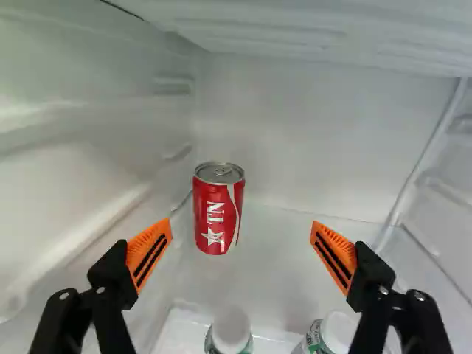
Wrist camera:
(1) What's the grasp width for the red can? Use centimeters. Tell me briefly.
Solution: About 5.1 cm, judging by the image.
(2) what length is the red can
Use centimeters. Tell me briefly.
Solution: Probably 11.0 cm.
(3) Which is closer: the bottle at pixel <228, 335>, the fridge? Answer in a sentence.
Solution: I'd say the bottle.
